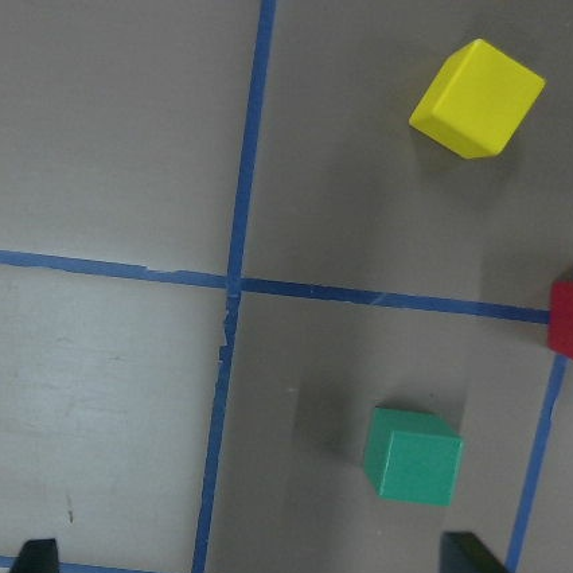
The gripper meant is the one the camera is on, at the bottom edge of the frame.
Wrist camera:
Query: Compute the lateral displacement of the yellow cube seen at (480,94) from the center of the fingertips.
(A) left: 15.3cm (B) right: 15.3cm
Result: (B) right: 15.3cm
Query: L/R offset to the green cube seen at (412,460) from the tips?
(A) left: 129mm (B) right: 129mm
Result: (B) right: 129mm
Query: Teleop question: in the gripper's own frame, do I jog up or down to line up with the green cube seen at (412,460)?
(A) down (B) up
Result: (A) down
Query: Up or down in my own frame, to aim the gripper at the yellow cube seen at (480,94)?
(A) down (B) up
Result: (B) up
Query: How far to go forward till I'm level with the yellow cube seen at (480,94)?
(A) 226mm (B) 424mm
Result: (A) 226mm
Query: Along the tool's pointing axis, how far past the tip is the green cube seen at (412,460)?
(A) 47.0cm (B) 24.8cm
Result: (B) 24.8cm
